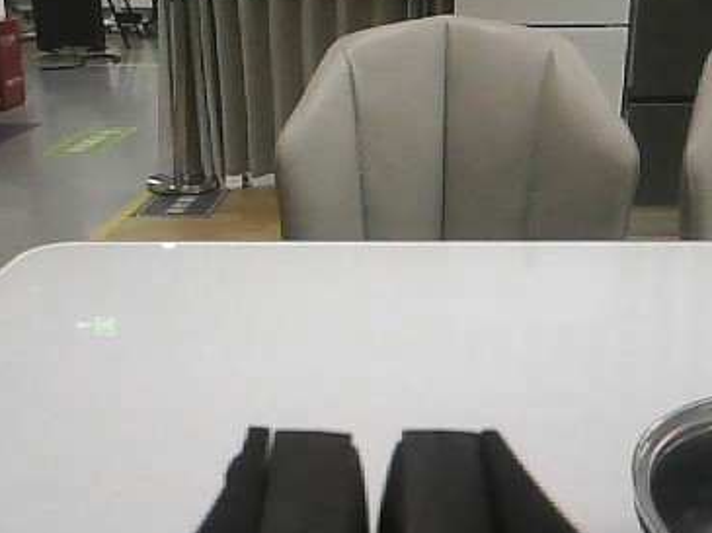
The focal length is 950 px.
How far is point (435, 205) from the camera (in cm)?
135.5
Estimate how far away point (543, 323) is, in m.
0.720
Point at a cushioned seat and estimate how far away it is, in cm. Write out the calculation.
Position in the image: (445, 127)
Endpoints: (285, 127), (625, 127)
Size in the image = 625 - 285 = 340 px
Actual size ≈ 44.2 cm
Depth = focal length · actual size / size in the image = 950 · 44.2 / 340 = 123.5 cm
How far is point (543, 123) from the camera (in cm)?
129.0
